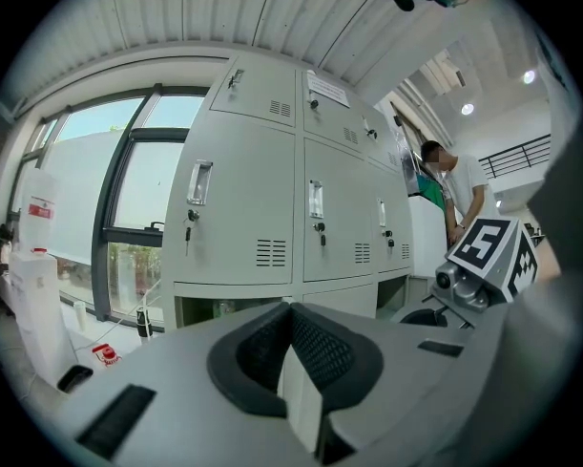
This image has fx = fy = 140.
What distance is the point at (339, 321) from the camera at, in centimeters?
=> The point at (339, 321) appears at a camera distance of 7.0 cm.
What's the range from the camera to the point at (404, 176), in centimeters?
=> From the lens, the point at (404, 176) is about 60.5 cm away.
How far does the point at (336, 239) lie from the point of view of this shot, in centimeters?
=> Seen from the camera, the point at (336, 239) lies at a depth of 39.1 cm.
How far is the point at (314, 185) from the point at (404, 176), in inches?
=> Measured point to point, the point at (314, 185) and the point at (404, 176) are 23.2 in apart.
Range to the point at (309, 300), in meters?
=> The depth of the point at (309, 300) is 0.342 m.
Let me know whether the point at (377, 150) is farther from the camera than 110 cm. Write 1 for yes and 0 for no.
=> 0
